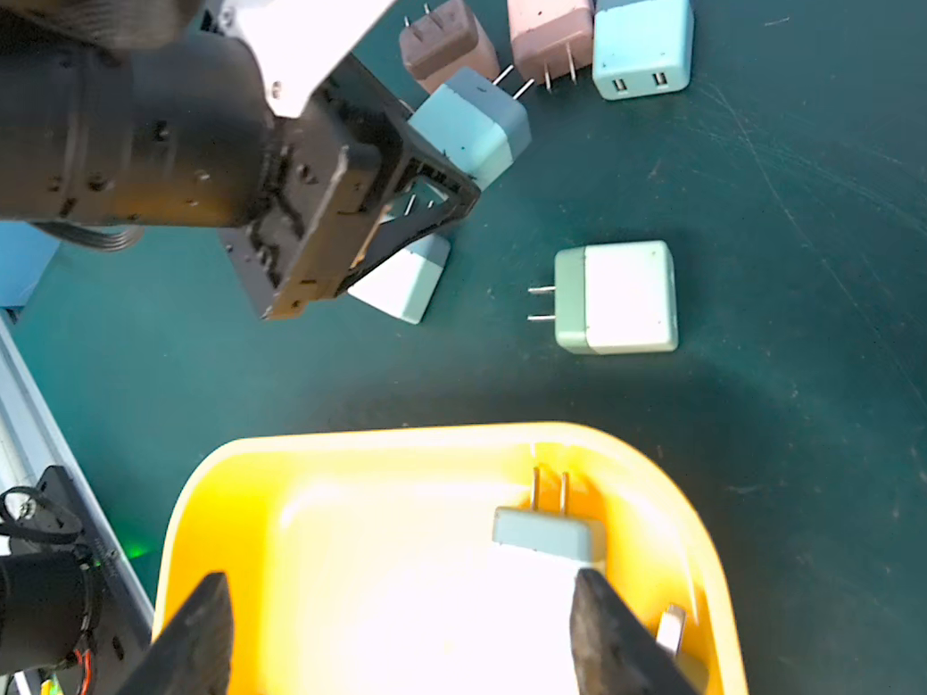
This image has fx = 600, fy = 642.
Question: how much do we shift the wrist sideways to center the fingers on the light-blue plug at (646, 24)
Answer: 0.117m right.

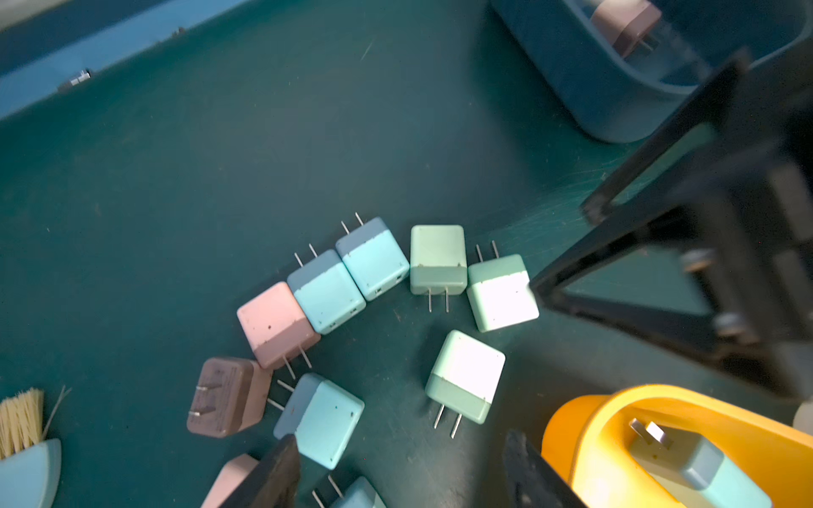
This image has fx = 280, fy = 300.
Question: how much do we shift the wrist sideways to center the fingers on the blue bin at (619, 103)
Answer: 0.160m right.

